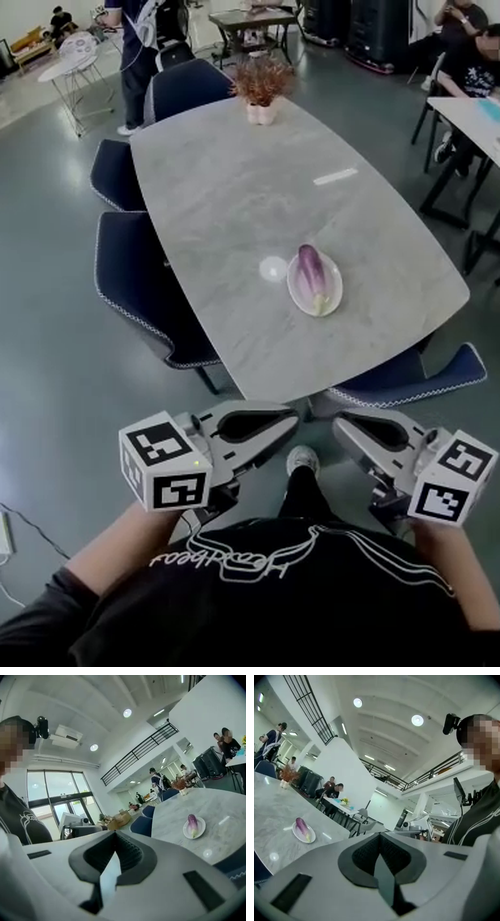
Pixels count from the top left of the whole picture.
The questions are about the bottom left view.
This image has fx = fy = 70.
Measure how far point (176, 808) and point (111, 798) are from each other. In m, please.

Roughly 5.23 m in a straight line.

Would you say point (176, 808) is behind point (111, 798), depth-wise, from the camera's view? Reply YES or NO.

NO

How far is it from point (134, 803) over to point (174, 751)? In m, please.

Approximately 5.86 m.

From this vantage point, how far off is point (174, 751)? In m, please.

4.01 m from the camera.

Say which is nearer to the lens: point (174, 787) or point (134, 803).

It looks like point (174, 787) is nearer.

Need depth of point (145, 772) from the camera. In m, please.

About 5.28 m.

How far is point (87, 784) from me, looking through this camera? In m, please.

It's 4.76 m away.

In the actual world, point (145, 772) is how far from point (87, 784)? In m, please.

Somewhere around 4.40 m.

